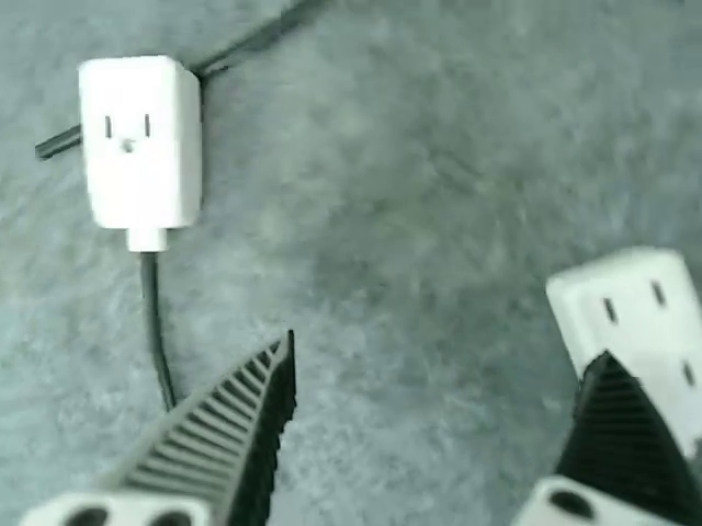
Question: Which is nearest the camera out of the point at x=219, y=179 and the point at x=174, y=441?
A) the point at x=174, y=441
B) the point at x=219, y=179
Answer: A

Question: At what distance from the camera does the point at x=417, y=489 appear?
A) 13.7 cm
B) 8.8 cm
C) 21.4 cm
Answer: A

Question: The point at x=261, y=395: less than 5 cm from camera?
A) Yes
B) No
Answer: B

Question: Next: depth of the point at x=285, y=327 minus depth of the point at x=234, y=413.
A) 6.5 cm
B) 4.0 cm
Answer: B

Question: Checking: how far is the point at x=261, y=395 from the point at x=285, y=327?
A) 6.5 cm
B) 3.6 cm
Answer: B

